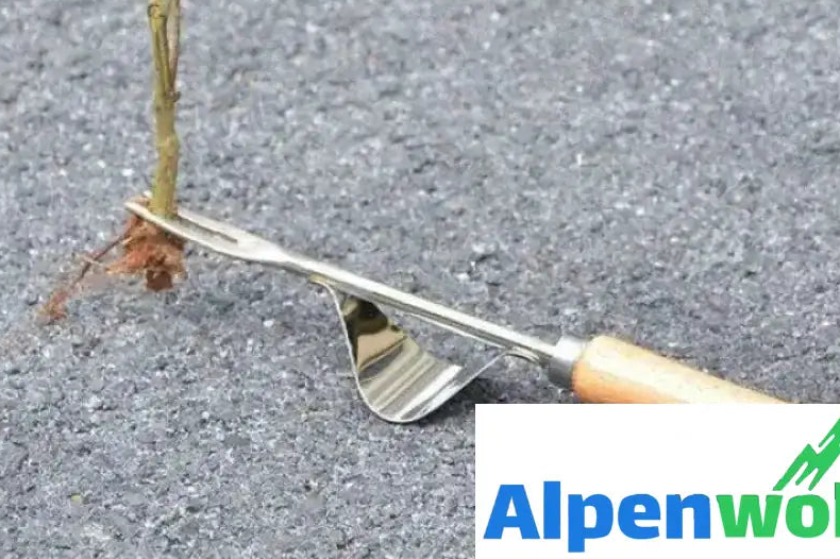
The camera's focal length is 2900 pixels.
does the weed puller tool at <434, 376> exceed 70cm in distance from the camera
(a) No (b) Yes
b

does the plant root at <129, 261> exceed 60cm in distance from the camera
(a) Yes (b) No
a

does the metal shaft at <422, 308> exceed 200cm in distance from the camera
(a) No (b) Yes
a

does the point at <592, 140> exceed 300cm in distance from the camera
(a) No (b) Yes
a

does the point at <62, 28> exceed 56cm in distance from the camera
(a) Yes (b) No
a

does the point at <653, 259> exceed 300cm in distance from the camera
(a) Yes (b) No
b

